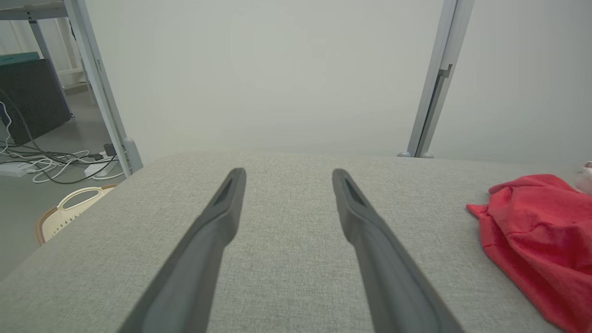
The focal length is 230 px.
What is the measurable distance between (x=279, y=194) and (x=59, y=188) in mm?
1263

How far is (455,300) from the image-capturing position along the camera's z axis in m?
0.183

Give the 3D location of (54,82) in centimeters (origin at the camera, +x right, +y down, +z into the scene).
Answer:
(-161.9, -54.7, 144.8)

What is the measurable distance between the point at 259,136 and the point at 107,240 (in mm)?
533

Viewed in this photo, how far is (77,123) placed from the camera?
1639mm

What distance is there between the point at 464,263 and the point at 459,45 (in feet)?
1.913

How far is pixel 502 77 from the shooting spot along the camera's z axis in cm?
57.5

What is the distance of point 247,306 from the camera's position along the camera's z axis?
186mm

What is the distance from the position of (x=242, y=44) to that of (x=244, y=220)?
53.0 centimetres

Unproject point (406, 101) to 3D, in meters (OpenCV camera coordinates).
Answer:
(0.318, -0.173, 0.637)

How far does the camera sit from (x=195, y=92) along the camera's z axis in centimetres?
69.9

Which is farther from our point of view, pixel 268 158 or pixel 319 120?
pixel 319 120

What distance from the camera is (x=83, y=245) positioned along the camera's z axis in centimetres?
24.8

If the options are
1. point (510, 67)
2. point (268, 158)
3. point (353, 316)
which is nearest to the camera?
point (353, 316)

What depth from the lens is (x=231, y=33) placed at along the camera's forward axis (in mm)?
605

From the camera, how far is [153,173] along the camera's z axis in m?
0.393

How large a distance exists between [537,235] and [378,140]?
1.796 feet

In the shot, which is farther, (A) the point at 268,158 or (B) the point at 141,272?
(A) the point at 268,158

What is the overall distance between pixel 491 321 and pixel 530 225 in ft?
0.278

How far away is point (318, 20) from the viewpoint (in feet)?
1.858

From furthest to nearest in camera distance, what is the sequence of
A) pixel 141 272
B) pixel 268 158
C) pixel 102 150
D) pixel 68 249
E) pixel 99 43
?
pixel 102 150, pixel 99 43, pixel 268 158, pixel 68 249, pixel 141 272

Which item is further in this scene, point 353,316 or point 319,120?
point 319,120

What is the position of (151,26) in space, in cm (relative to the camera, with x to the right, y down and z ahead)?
(-39.8, -38.2, 61.6)
